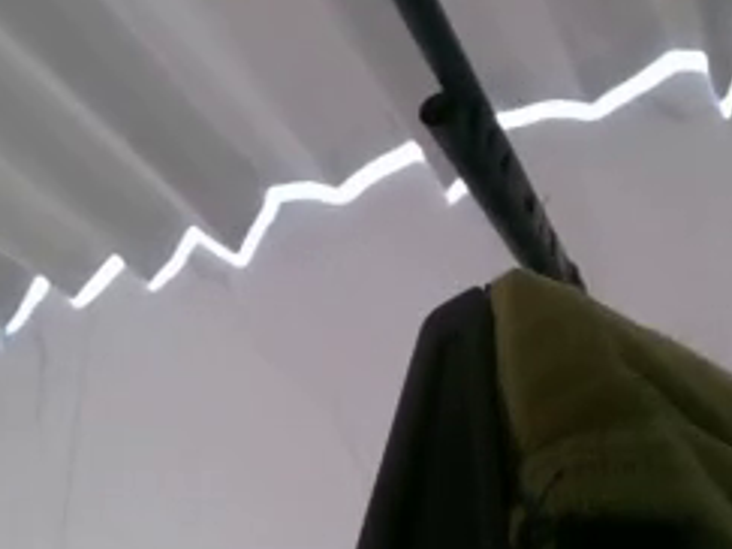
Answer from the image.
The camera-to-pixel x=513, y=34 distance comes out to 1.37m.
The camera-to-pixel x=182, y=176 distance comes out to 1.50m.
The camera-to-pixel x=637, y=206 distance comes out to 1.34m.
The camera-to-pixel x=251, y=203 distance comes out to 1.59m.
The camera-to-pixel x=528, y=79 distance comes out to 1.44m.
